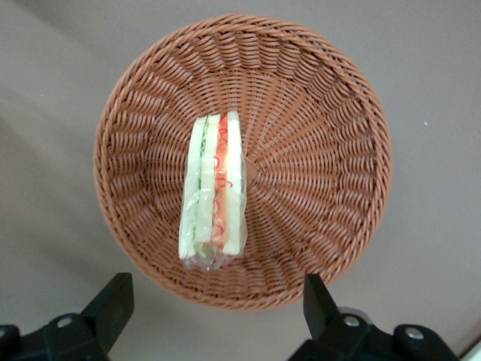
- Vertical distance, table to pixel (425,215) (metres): 0.000
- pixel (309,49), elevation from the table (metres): 0.055
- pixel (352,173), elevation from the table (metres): 0.028
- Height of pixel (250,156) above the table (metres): 0.016
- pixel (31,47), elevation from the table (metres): 0.000
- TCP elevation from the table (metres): 0.185
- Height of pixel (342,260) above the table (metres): 0.058
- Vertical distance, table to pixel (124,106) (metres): 0.047
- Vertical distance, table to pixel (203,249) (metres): 0.125
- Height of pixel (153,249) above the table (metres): 0.035
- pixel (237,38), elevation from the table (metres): 0.042
